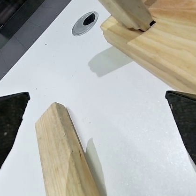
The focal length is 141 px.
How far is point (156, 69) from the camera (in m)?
0.13
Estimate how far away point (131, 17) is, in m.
0.14
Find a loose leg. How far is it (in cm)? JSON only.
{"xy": [63, 161], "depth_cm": 12.9}
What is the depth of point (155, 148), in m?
0.11
